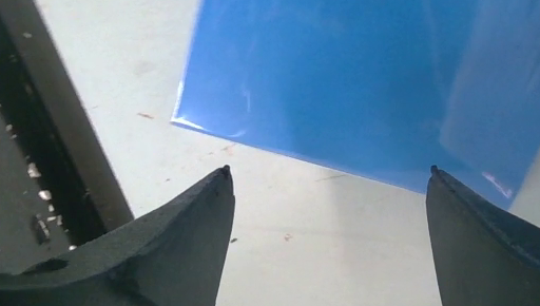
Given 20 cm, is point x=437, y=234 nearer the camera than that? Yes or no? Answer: Yes.
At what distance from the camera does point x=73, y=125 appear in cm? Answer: 22.7
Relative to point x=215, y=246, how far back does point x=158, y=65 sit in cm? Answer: 8.0
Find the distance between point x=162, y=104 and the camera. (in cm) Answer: 21.6
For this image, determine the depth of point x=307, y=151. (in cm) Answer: 21.2
